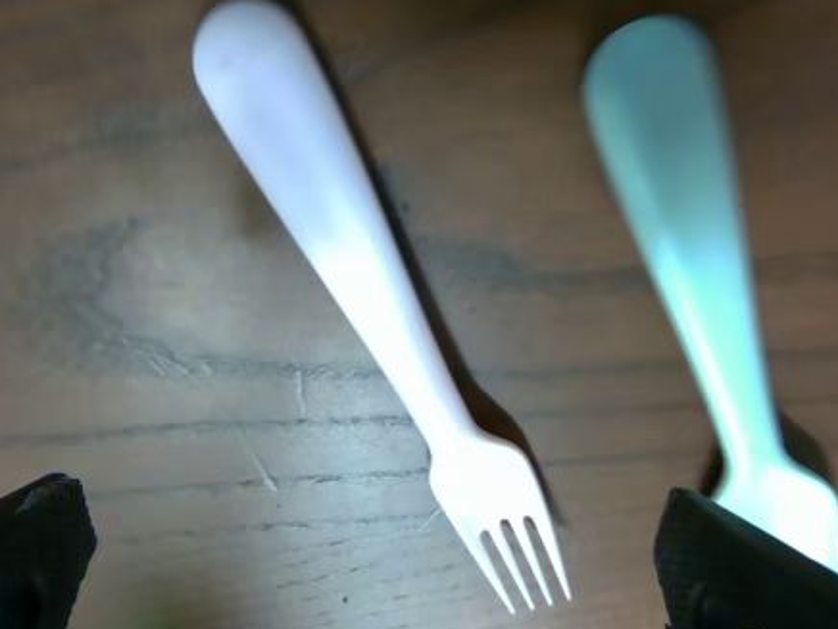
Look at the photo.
Left/right offset of the white plastic utensil @ (x=260, y=75) with respect to the end effector (mm)? A rough figure will do. Tell me briefly. -> Close to 19 millimeters left.
Looking down the gripper's axis, how far ahead of the tips is the white plastic utensil @ (x=260, y=75) (mm)? A rough figure will do. Tell me briefly. -> About 51 millimeters along the axis.
